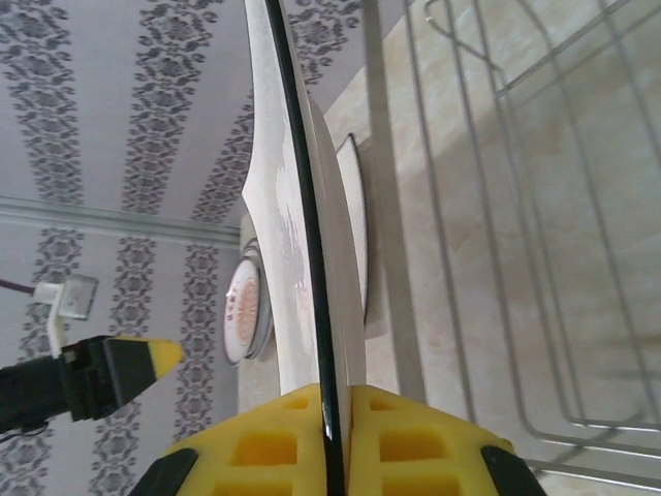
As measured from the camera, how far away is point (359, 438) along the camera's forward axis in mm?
67

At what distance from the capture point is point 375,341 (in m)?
0.394

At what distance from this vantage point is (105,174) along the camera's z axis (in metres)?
0.682

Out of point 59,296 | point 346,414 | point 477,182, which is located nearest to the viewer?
point 346,414

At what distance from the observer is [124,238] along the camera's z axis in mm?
832

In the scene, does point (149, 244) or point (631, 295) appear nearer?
point (631, 295)

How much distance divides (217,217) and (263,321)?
352 millimetres

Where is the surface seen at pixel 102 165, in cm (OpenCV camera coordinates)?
(-37.2, -14.1, 65.8)

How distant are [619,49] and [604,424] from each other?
20.0 cm

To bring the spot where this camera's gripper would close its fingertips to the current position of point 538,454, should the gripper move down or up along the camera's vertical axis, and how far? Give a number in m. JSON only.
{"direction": "down", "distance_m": 0.083}

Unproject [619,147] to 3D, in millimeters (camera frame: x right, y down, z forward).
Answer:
(154, -56, 214)

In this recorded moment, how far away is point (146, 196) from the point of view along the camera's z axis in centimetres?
76.7

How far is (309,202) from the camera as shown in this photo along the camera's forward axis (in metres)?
0.078

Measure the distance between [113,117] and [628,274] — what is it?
1.960 feet

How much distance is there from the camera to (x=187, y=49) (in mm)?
446

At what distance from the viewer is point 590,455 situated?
8.28 inches

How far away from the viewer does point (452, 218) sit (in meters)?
0.319

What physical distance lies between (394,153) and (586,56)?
0.613 feet

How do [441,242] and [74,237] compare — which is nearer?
[441,242]

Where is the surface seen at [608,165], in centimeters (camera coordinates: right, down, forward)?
(15.1, -4.7, 21.8)

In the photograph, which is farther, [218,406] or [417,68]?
[218,406]

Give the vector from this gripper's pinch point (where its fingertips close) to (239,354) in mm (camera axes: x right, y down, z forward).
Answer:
(-146, 128, 553)

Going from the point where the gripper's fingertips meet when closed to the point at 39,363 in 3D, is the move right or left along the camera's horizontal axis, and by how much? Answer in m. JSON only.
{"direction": "left", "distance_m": 0.262}

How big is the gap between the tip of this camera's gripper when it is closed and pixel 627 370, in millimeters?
183

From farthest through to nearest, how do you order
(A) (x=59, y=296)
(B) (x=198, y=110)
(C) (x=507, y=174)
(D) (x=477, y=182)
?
(B) (x=198, y=110) → (A) (x=59, y=296) → (D) (x=477, y=182) → (C) (x=507, y=174)

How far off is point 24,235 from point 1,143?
0.224 meters

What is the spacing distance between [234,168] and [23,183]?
369 millimetres
